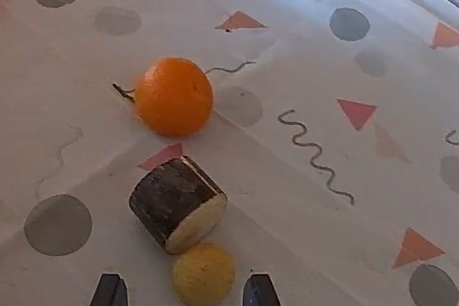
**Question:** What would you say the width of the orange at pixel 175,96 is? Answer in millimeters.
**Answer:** 40 millimeters

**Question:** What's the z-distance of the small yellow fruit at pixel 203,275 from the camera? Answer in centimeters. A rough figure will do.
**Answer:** 17 centimeters

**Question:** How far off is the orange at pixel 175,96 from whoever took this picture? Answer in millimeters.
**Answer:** 211 millimeters

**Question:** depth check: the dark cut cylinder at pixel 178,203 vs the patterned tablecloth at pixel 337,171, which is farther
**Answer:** the patterned tablecloth

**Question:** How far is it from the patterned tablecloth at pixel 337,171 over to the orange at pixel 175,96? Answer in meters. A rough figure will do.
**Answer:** 0.10 meters

